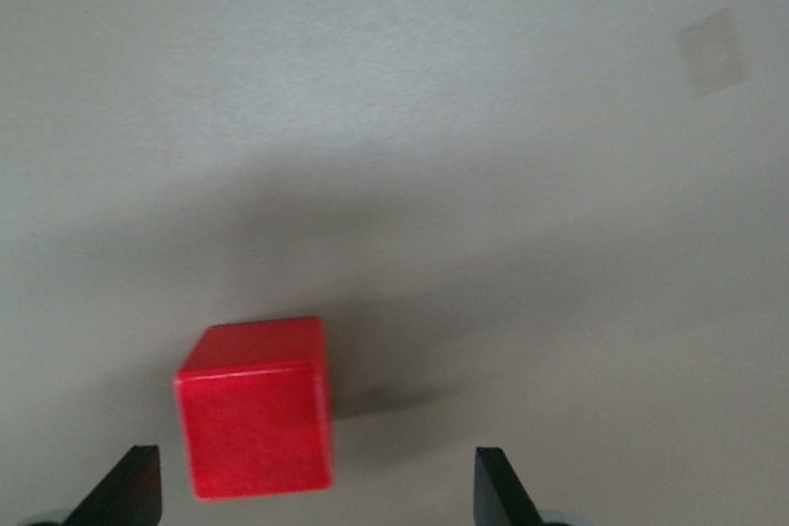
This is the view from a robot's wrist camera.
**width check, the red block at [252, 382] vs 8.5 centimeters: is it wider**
No

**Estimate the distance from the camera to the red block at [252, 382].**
19.0 centimeters

